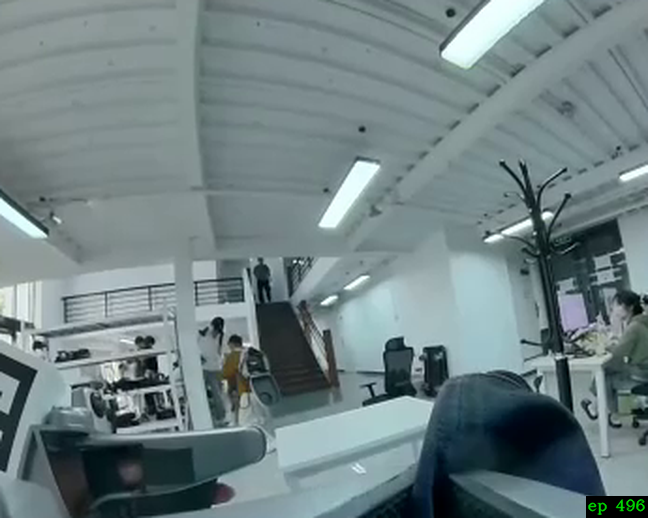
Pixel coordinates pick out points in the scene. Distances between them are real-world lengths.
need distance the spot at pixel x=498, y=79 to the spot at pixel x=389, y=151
114 centimetres.
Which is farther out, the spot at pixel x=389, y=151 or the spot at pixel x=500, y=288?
The spot at pixel x=500, y=288.
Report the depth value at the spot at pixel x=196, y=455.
14 centimetres.
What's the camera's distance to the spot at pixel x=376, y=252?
465 centimetres.
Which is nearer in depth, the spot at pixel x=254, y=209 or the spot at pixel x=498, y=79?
The spot at pixel x=498, y=79.
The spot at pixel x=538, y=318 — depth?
384 centimetres.
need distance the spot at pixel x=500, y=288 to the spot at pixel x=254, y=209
378 centimetres.
